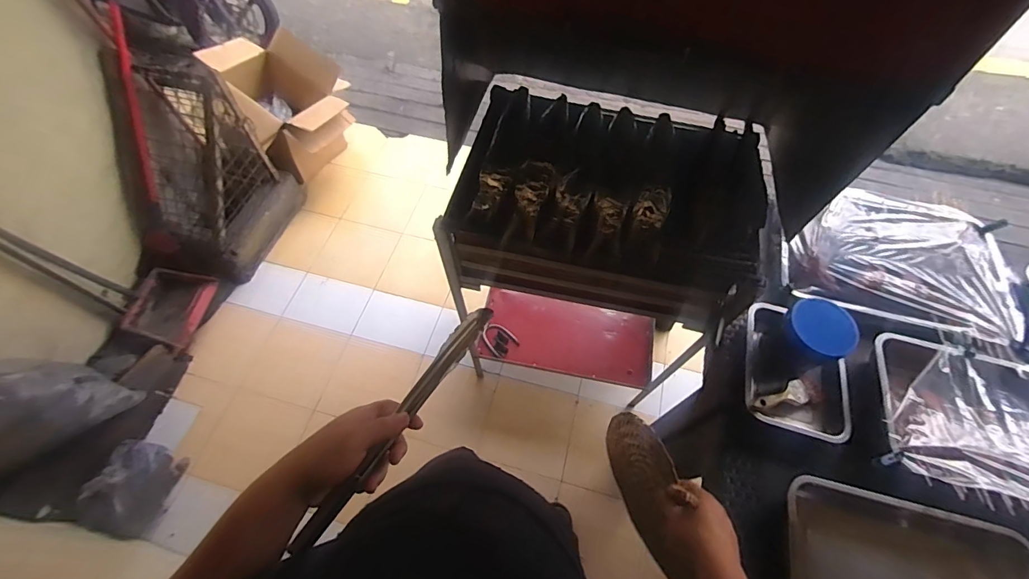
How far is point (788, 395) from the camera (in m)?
0.827
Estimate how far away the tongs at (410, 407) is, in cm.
51.2
